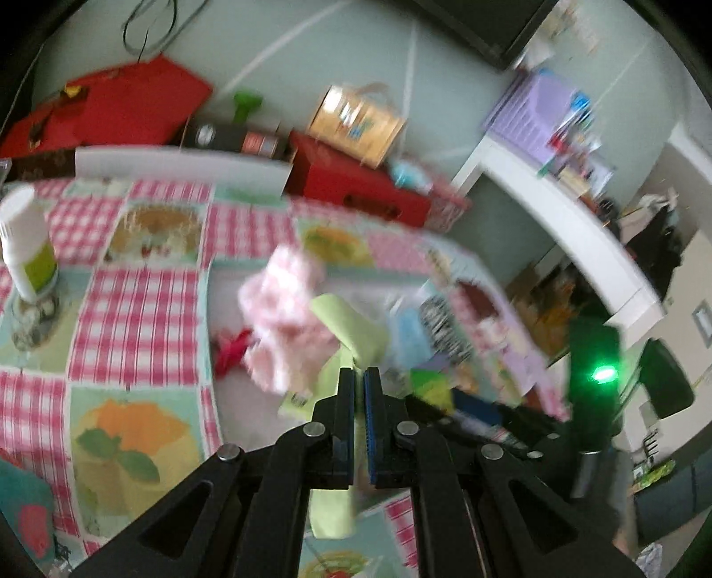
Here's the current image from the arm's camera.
point (x=523, y=126) to point (x=351, y=139) straight line (millimetres): 530
point (x=178, y=473) z distance from camera (millimetres): 131
range point (x=405, y=335) to point (x=513, y=167) (millimetres): 683
depth to point (x=523, y=126) (millimetres): 564
deeper object, point (x=479, y=251) vs point (x=405, y=335): point (x=479, y=251)
nearer of point (x=513, y=167) and point (x=441, y=169): point (x=513, y=167)
